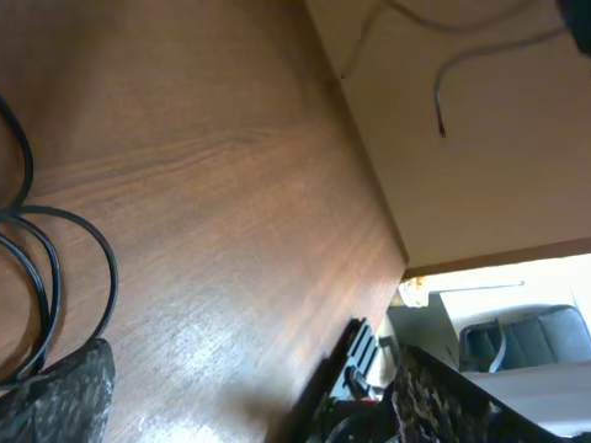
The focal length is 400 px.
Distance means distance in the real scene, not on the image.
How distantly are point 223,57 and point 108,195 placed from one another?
299mm

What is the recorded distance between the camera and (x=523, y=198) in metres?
0.819

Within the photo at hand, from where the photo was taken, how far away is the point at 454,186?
2.863 ft

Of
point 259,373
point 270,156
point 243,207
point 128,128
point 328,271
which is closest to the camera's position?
point 128,128

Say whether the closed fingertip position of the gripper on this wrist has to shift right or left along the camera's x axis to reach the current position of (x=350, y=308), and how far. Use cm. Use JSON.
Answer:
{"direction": "right", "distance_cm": 9.6}

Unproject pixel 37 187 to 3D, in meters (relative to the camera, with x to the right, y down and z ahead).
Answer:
(-0.198, -0.026, 0.290)

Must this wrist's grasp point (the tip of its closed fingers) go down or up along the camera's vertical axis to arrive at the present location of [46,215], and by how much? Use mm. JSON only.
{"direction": "up", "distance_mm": 38}

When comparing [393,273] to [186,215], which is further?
[393,273]

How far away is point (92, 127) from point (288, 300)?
30.8 cm

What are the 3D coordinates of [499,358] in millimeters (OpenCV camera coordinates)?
(1157, 783, 2365)

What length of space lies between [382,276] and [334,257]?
19.0 centimetres

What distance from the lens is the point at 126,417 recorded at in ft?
0.985

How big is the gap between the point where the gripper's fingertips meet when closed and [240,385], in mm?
348

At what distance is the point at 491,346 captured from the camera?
7.953 feet

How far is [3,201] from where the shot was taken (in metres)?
0.267

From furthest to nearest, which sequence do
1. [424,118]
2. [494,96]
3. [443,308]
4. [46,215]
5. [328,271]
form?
1. [443,308]
2. [424,118]
3. [494,96]
4. [328,271]
5. [46,215]

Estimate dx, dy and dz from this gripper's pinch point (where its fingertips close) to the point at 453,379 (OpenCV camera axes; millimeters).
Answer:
(39, -4, -17)

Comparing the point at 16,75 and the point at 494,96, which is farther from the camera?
the point at 494,96

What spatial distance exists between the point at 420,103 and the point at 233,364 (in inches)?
26.25

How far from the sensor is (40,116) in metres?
0.306

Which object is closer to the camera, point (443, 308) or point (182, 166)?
point (182, 166)

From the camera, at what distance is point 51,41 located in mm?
333

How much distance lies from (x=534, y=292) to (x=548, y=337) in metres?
0.259

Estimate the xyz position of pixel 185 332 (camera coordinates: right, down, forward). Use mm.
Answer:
(-104, 105, 370)

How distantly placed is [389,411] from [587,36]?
1.589 feet

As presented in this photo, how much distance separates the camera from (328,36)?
87.6 centimetres

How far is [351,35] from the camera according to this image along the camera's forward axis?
2.804ft
